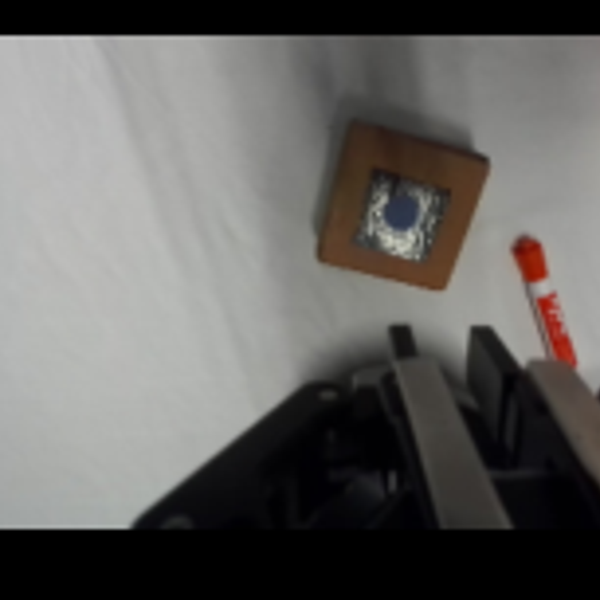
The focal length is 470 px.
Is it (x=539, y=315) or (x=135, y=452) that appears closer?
(x=539, y=315)

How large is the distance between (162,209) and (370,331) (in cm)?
17.3

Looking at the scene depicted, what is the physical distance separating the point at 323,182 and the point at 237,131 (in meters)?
0.065

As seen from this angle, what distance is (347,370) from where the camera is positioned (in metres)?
0.375

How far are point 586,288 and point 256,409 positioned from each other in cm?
27.3

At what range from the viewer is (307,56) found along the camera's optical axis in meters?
0.293

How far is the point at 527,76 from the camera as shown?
284 millimetres

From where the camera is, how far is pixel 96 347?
0.385 meters

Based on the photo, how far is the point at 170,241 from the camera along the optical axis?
0.347 meters

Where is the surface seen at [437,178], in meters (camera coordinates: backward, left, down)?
(-0.277, -0.083, -0.074)

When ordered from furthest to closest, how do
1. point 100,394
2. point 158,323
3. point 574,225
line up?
point 100,394
point 158,323
point 574,225

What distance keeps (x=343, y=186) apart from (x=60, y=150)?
0.192 m

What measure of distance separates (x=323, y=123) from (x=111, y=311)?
209 millimetres

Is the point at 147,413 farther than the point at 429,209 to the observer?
Yes

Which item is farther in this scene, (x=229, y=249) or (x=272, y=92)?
(x=229, y=249)

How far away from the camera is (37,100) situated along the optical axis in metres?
0.320

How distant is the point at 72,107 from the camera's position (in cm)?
31.9

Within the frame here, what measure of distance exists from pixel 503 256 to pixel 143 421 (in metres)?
0.315

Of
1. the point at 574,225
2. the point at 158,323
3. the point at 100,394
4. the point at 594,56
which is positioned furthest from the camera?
the point at 100,394

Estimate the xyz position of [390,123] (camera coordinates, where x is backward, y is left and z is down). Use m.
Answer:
(-0.303, -0.059, -0.116)

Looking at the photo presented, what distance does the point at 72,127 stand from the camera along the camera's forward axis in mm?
324

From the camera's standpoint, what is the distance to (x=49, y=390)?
40.4 cm

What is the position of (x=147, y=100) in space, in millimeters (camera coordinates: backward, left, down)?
(-313, 97, -129)
